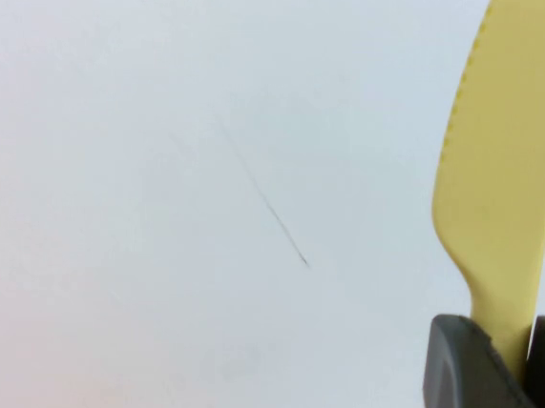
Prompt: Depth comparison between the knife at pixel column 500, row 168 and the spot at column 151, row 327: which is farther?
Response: The spot at column 151, row 327 is more distant.

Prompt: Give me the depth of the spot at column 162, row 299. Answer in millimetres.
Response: Maybe 335 mm.

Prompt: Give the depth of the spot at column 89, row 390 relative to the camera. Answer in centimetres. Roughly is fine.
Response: Roughly 32 cm from the viewpoint.

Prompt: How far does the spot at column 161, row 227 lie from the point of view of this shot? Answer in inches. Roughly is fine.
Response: I'd estimate 13 in.

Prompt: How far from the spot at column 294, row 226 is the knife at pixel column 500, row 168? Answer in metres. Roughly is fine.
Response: Roughly 0.26 m.

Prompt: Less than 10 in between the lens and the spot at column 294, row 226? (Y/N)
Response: N

